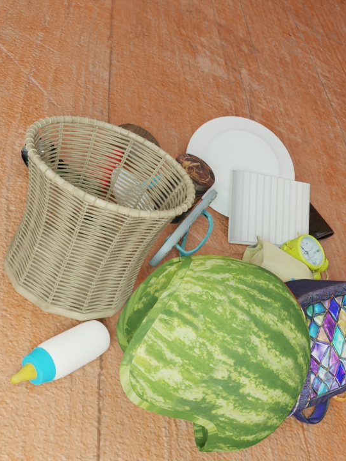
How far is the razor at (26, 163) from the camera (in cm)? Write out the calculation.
Opposite edges: (20, 154), (108, 187)
Real size across the view ≈ 15.4 cm
Size in the image = √((108 - 20)² + (187 - 154)²) = 94 px
Focal length ≈ 590 px
Distance = focal length × real size / size in the image = 590 × 15.4 / 94 = 96.7 cm
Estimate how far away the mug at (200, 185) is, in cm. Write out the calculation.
Opposite edges: (184, 153), (179, 223)
Real size across the view ≈ 12.9 cm
Size in the image = √((184 - 179)² + (223 - 153)²) = 70 px
Distance = focal length × real size / size in the image = 590 × 12.9 / 70 = 108.7 cm
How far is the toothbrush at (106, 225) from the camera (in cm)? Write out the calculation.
Opposite edges: (56, 224), (136, 224)
Real size across the view ≈ 13.1 cm
Size in the image = 136 - 56 = 80 px
Distance = focal length × real size / size in the image = 590 × 13.1 / 80 = 96.6 cm
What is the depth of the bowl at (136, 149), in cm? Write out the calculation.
Opposite edges: (133, 124), (133, 167)
Real size across the view ≈ 8.4 cm
Size in the image = 167 - 124 = 43 px
Distance = focal length × real size / size in the image = 590 × 8.4 / 43 = 115.3 cm
